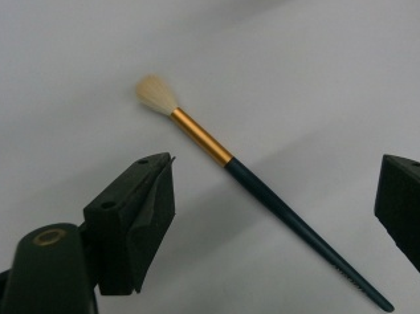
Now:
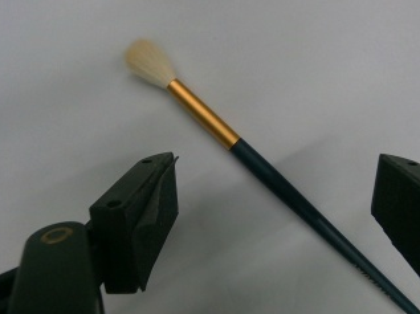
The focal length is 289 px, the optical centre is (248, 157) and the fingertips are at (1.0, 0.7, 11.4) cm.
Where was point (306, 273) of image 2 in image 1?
[291, 273]
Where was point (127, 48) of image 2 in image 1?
[138, 82]
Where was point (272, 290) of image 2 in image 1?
[261, 290]
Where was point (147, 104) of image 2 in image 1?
[153, 128]
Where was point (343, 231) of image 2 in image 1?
[321, 233]
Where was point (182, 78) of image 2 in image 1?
[183, 107]
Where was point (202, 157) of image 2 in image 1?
[200, 173]
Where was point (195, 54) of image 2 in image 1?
[194, 87]
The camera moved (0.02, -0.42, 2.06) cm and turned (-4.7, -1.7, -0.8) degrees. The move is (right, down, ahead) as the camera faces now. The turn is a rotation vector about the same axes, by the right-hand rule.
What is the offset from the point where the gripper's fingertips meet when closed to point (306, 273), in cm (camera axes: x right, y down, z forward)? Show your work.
In image 1: (291, 273)
Lens distortion: small
With the camera's turn undone = (291, 273) rotated by (4.7, 1.7, 0.8) degrees = (297, 247)
Disparity in y = 247 − 273 = -26 px
Pixels from centre = 247 − 157 = 90 px
Depth = (focal length × move down − pixels from centre × move ahead) / disparity = (289 × (-0.42) − 90 × 2.06) / (-26) = (-121.38 − 185.4) / (-26) = -306.78 / (-26) = 11.8 cm
Right of the camera = (x − centre x) × depth / focal length = (306 − 248) × 11.8 / 289 = 2.4 cm
Down from the camera = (y − centre y) × depth / focal length = (273 − 157) × 11.8 / 289 = 4.7 cm
From the fingertips = (right, down, depth) − fingertips = (2.4, 4.7, 11.8) − (1.0, 0.7, 11.4) = (1.4, 4.0, 0.4) cm
Between the fingers? no
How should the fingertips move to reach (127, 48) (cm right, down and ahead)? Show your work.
In image 1: (138, 82)
Lens distortion: small
With the camera's turn undone = (138, 82) rotated by (4.7, 1.7, 0.8) degrees = (146, 56)
Disparity in x = 146 − 127 = 19 px
Pixels from centre = 146 − 248 = -102 px
Depth = (focal length × move right − pixels from centre × move ahead) / disparity = (289 × 0.02 − (-102) × 2.06) / 19 = (5.78 − (-210.12)) / 19 = 215.9 / 19 = 11.4 cm
Right of the camera = (x − centre x) × depth / focal length = (127 − 248) × 11.4 / 289 = -4.8 cm
Down from the camera = (y − centre y) × depth / focal length = (48 − 157) × 11.4 / 289 = -4.3 cm
From the fingertips = (right, down, depth) − fingertips = (-4.8, -4.3, 11.4) − (1.0, 0.7, 11.4) = (-5.8, -5.0, 0.0) cm
Between the fingers? no
